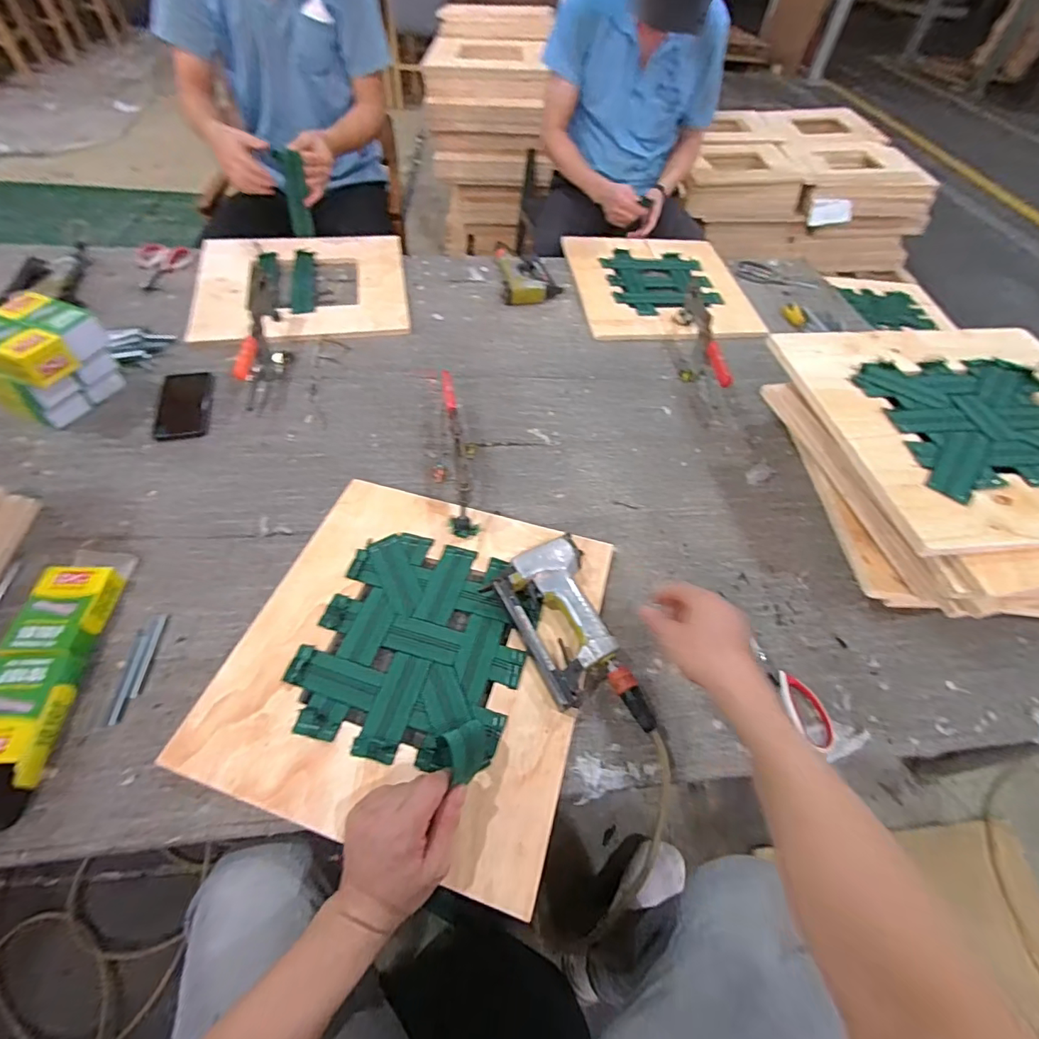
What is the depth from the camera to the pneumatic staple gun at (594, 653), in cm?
60.6
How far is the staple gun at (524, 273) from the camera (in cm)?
116.8
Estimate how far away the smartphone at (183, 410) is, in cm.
85.0
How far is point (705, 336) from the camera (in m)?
0.969
